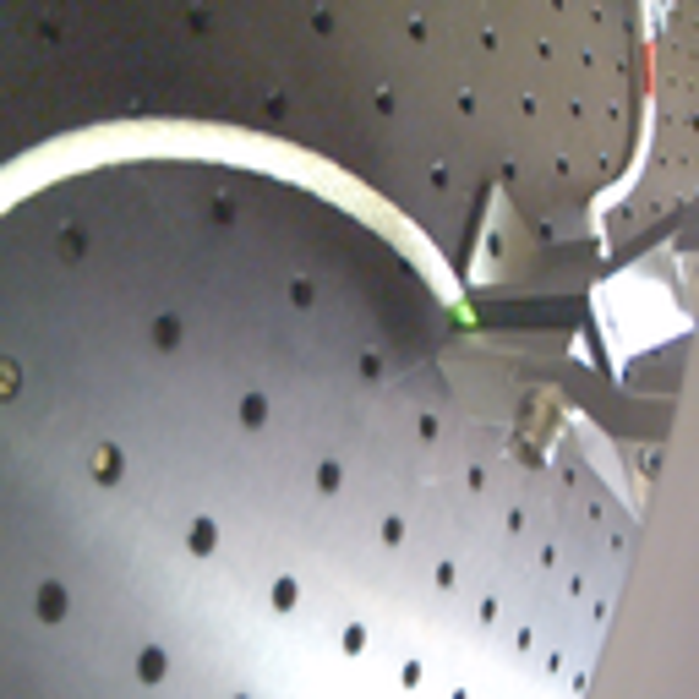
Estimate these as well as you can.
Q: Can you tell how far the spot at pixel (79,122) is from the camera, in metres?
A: 0.106m
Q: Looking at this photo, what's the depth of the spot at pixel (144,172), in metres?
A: 0.114m
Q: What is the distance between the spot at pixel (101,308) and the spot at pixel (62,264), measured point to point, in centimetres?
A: 1.0cm
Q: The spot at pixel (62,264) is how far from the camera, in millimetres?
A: 105mm
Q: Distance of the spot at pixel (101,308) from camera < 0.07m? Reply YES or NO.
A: NO
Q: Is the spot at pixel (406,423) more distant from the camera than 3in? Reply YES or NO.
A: YES
